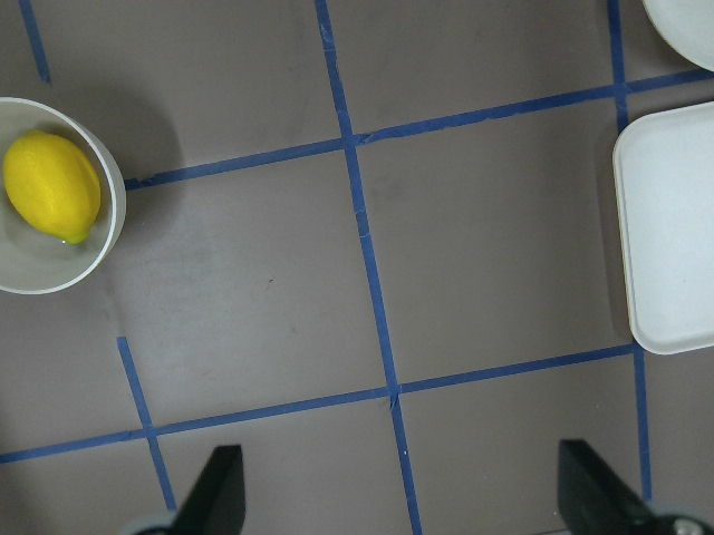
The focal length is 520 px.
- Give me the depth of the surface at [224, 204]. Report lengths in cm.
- 46.7 centimeters
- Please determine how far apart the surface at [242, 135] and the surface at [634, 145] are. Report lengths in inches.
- 13.5 inches
